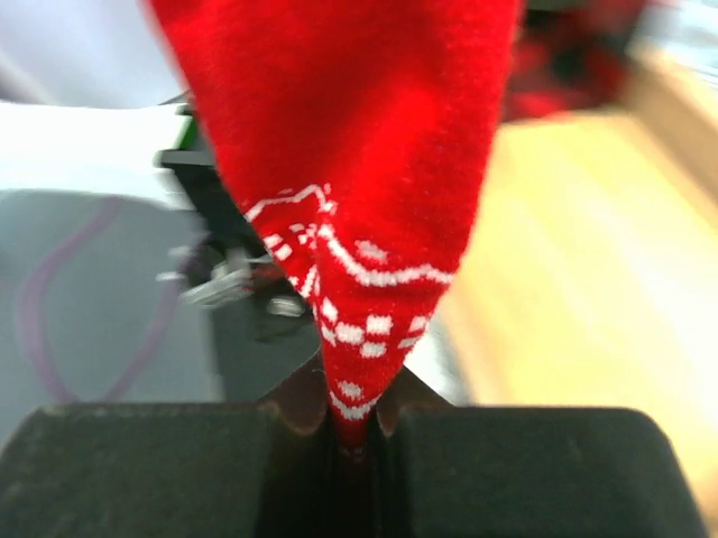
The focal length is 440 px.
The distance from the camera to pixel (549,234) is 34.3 centimeters.
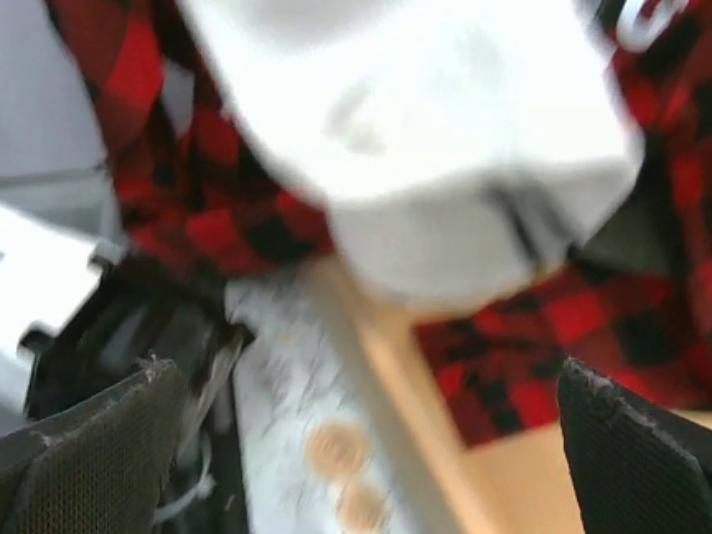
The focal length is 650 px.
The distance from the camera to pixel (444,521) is 31.9 centimeters.
